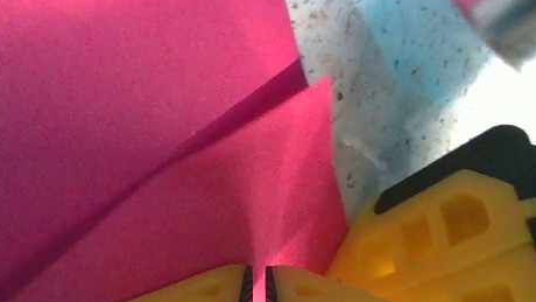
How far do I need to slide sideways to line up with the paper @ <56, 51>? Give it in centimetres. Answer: 2.8 centimetres to the left, more or less.
